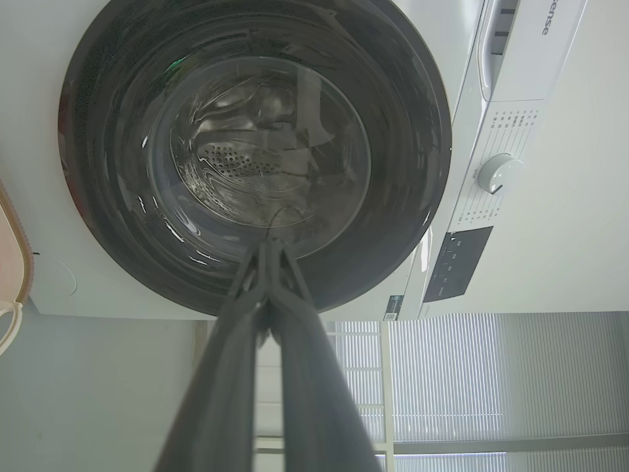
point (x=516, y=408) distance from viewpoint (metres): 1.577
nearer to lens (point (x=451, y=432) / point (x=99, y=403)): point (x=99, y=403)
closer one (point (x=143, y=351), point (x=124, y=253)): point (x=124, y=253)
distance point (x=124, y=253) to point (x=377, y=268) (metres): 0.377
point (x=377, y=268) observed depth (metres): 0.498
viewer distance to point (x=22, y=256) (metres): 0.413
